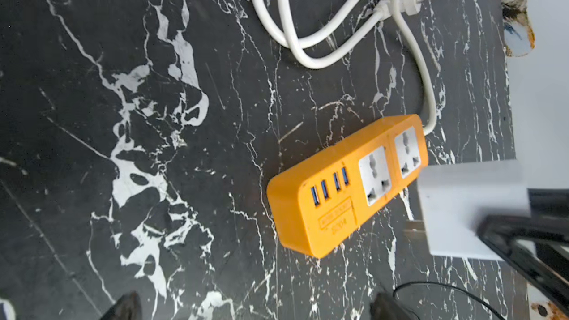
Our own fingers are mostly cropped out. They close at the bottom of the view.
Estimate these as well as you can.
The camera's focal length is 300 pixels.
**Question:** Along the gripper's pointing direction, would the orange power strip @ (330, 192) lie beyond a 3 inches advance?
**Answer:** yes

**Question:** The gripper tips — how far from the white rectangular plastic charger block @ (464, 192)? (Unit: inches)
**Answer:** 5 inches

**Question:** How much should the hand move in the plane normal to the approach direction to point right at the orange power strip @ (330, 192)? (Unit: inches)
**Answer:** right by 2 inches; down by 1 inch

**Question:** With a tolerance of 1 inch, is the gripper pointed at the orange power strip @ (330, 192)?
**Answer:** no

